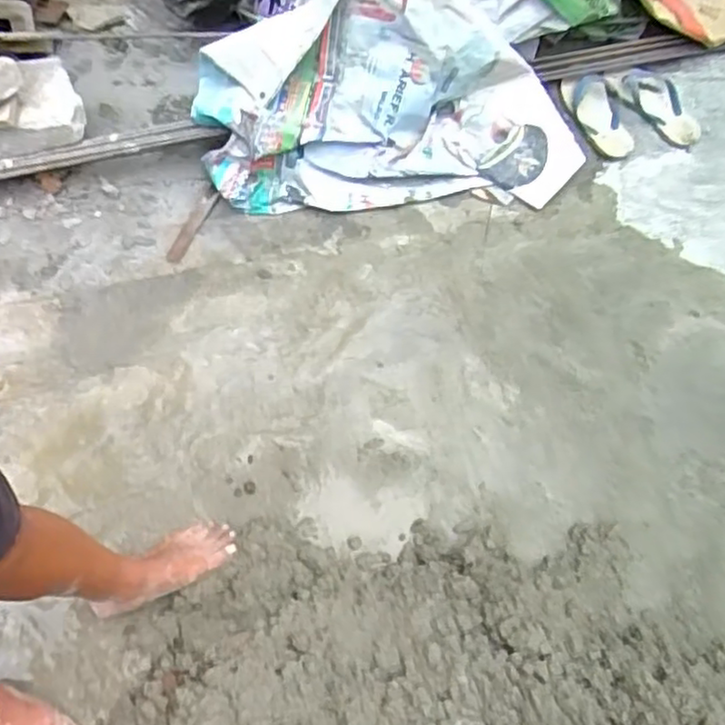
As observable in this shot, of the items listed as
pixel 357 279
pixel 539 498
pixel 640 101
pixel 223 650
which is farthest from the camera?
pixel 640 101

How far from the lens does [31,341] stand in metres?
1.333

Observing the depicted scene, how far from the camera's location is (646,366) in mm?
1370

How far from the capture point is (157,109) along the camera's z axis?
1595mm

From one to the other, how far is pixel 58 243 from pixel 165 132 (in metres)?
0.320

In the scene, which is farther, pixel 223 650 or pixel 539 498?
pixel 539 498

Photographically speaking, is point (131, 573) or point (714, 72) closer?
point (131, 573)

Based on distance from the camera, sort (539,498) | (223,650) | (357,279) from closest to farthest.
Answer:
(223,650)
(539,498)
(357,279)

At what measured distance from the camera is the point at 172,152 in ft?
4.975

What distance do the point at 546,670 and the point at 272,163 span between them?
1.077 m

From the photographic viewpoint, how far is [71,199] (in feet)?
4.784

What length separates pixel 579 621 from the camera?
1.139m

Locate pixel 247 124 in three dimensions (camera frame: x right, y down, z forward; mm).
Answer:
(-233, -482, 1398)

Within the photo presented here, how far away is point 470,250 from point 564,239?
0.213m

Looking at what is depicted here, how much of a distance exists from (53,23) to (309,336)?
1044mm

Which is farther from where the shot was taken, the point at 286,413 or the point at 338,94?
the point at 338,94

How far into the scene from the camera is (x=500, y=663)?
1.020 metres

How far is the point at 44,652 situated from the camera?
1148 mm

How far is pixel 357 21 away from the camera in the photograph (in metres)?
1.493

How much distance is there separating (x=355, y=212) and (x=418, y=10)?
434 millimetres

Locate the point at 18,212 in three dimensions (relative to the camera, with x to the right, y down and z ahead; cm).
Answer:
(-71.3, -31.2, 142.9)

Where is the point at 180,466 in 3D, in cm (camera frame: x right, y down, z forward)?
(-33.3, 19.0, 125.9)

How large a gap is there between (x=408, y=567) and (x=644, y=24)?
1422 millimetres
